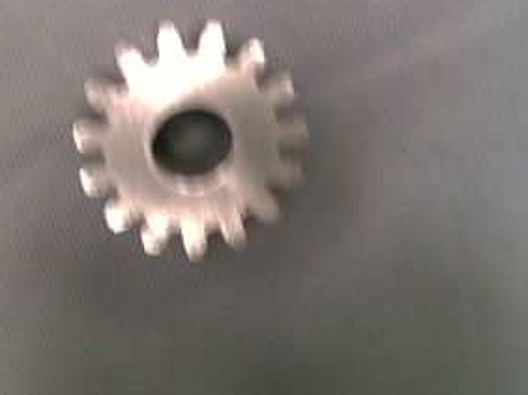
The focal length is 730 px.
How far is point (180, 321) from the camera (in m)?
0.162
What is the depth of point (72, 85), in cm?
14.9
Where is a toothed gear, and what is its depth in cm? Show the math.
Location: (210, 85)
Opposite edges: (157, 49), (221, 235)
Size in the image = √((221 - 157)² + (235 - 49)²) = 197 px
Physical size ≈ 3.8 cm
Depth = focal length · physical size / size in the image = 730 · 3.8 / 197 = 14.1 cm
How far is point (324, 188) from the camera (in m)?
0.160
